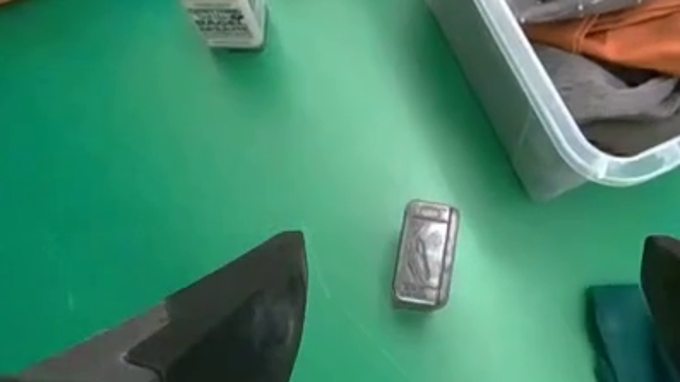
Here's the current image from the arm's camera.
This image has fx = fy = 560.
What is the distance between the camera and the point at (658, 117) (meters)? 0.28
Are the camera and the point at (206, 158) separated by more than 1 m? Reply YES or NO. NO
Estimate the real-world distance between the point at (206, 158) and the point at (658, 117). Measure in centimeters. 30
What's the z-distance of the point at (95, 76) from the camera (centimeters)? 44
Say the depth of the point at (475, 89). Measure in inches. 16
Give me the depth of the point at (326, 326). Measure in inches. 15
